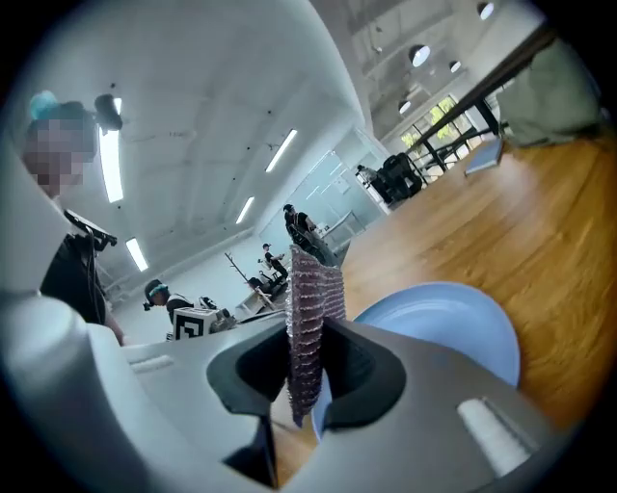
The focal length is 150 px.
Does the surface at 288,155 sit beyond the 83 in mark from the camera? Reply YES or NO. YES.
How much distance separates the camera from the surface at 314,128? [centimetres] Roughly 312.4 cm.
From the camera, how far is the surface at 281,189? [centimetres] Somewhere near 418.4 cm.
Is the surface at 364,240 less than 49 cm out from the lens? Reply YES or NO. NO.
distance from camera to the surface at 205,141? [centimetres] 212.4 cm or so.
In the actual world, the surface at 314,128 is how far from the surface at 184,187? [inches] It's about 137.6 in.
